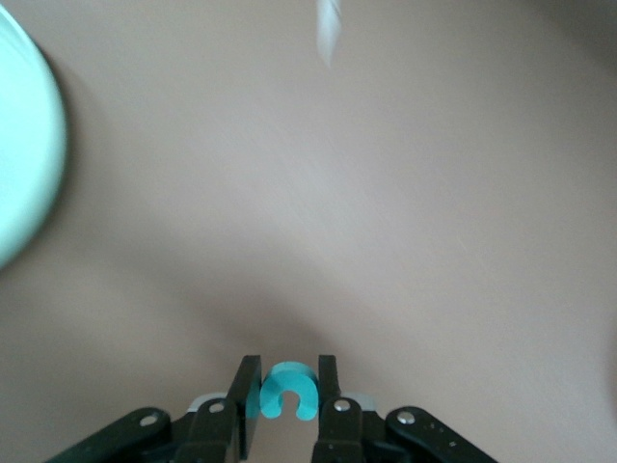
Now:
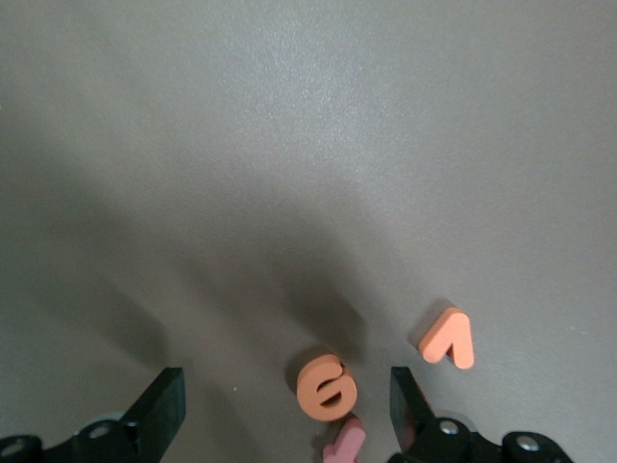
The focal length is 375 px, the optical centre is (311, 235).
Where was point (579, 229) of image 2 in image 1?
[565, 418]
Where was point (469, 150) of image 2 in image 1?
[488, 393]
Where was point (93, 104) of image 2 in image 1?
[273, 426]
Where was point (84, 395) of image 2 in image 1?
out of view
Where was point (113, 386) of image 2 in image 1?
out of view
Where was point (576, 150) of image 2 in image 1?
[547, 375]
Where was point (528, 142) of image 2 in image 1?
[519, 378]
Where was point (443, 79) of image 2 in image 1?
[462, 359]
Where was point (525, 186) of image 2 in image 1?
[525, 403]
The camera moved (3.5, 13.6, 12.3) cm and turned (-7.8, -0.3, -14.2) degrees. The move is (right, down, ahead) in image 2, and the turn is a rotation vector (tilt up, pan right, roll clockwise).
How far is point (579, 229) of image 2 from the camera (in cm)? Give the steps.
Match in image 1: (565, 418)
Lens distortion: small
With the camera's turn undone = (565, 418) rotated by (7.8, 0.3, 14.2) degrees = (508, 411)
Parallax in y = 411 − 229 = 182 px
Pixels from centre = 411 − 235 = 176 px
Depth = (focal length × move down − pixels from centre × move ahead) ÷ parallax = (375 × 13.6 − 176 × 12.3) ÷ 182 = (5100 − 2164.8) ÷ 182 = 2935.2 ÷ 182 = 16.1 cm
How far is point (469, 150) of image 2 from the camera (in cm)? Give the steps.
Match in image 1: (488, 393)
Lens distortion: small
With the camera's turn undone = (488, 393) rotated by (7.8, 0.3, 14.2) degrees = (445, 373)
Parallax in y = 373 − 150 = 223 px
Pixels from centre = 373 − 235 = 138 px
Depth = (focal length × move down − pixels from centre × move ahead) ÷ parallax = (375 × 13.6 − 138 × 12.3) ÷ 223 = (5100 − 1697.4) ÷ 223 = 3402.6 ÷ 223 = 15.3 cm
